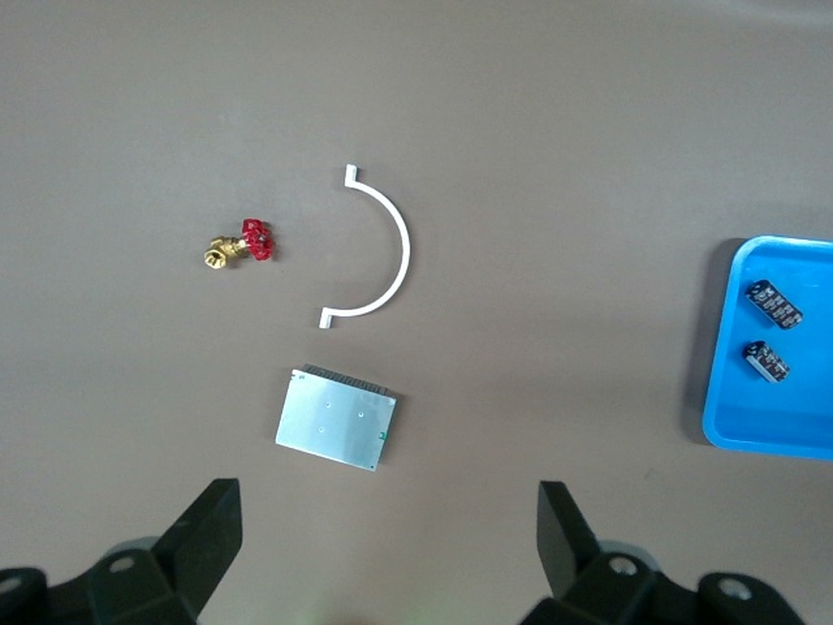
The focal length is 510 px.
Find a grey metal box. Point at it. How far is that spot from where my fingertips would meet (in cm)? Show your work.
Where the fingertips would meet: pixel (389, 508), depth ≈ 16.4 cm
Grey metal box: pixel (335, 419), depth ≈ 61.6 cm
Forward = object depth - fingertip depth = 61.6 - 16.4 = 45.2 cm
Right of the fingertips ≈ -9.4 cm
Down from the fingertips ≈ 6.2 cm
Distance = √(forward² + right² + down²) = √(45.2² + (-9.4)² + 6.2²) = 46.6 cm
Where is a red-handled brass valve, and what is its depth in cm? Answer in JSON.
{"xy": [241, 245], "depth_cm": 59.6}
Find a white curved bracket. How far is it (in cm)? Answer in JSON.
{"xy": [405, 246], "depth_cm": 60.8}
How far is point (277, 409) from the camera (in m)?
0.66
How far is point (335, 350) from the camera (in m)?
0.64
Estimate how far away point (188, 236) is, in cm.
62.6
